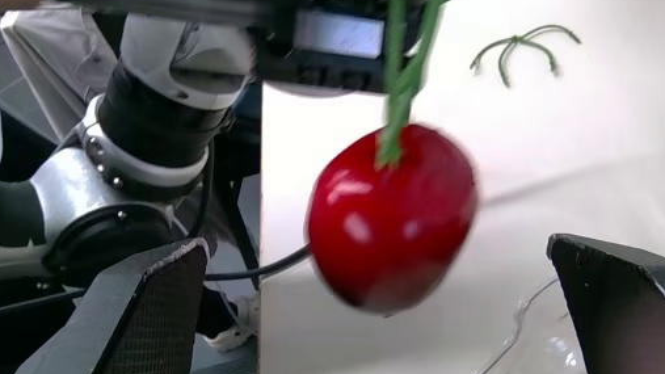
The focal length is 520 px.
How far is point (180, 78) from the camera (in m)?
0.236
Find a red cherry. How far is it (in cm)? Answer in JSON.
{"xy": [390, 227], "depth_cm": 7.9}
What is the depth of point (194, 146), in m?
0.272
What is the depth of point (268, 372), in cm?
32.6
